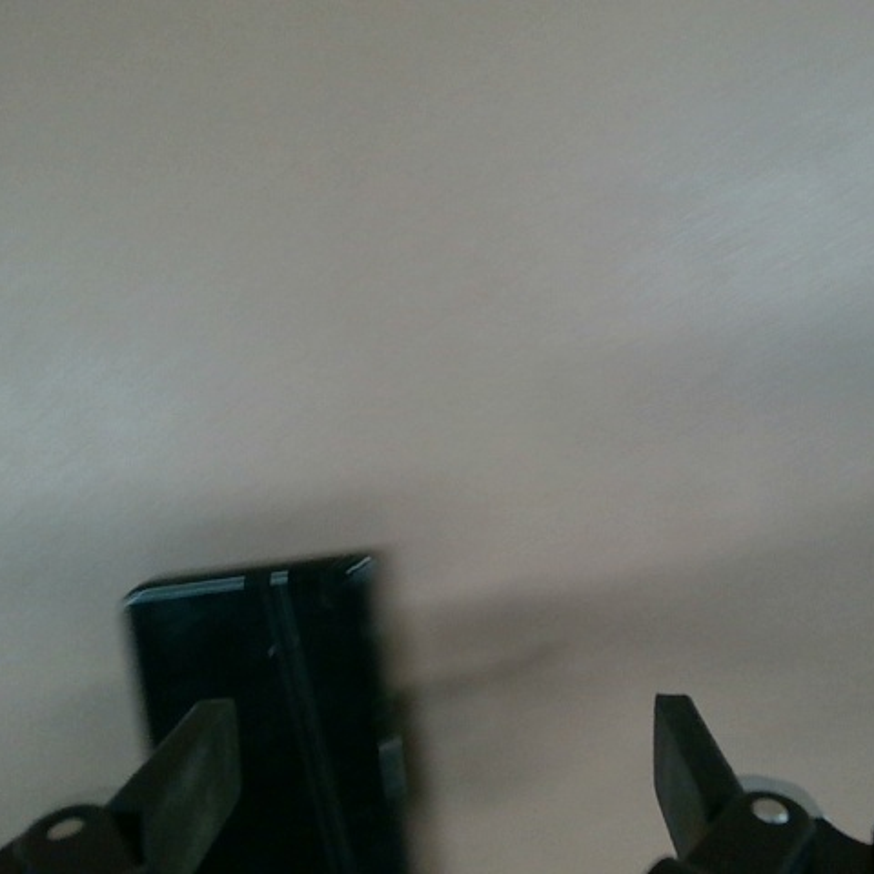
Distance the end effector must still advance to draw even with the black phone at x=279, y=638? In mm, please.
Roughly 35 millimeters
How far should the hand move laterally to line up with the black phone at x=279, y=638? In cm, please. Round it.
Left 5 centimeters
